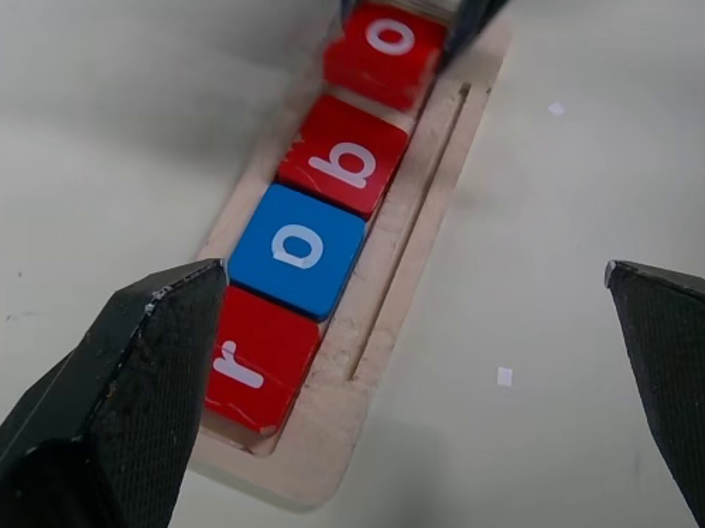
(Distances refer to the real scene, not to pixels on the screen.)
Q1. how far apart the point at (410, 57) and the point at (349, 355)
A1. Around 0.09 meters

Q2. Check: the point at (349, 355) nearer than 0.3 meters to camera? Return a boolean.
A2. True

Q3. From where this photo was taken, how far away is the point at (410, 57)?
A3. Around 0.17 meters

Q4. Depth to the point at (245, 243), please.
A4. Around 0.15 meters

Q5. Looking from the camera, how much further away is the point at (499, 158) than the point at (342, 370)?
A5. Around 0.03 meters

